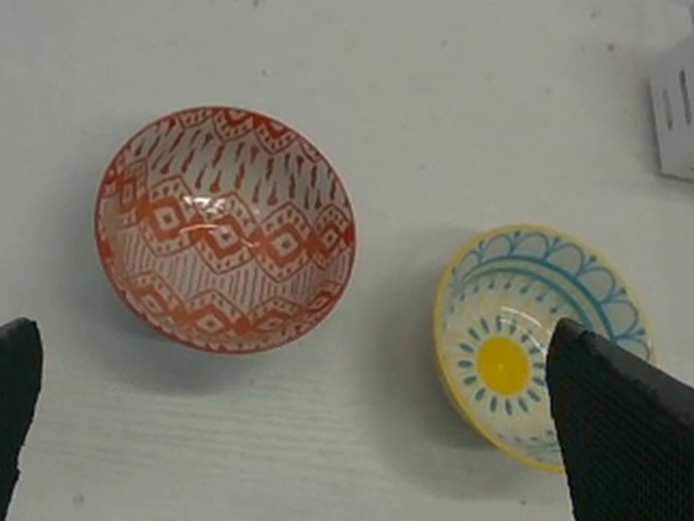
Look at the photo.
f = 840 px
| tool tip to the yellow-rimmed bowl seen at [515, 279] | 12.5 in |
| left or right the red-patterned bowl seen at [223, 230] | Left |
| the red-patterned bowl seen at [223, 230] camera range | 16.3 in |
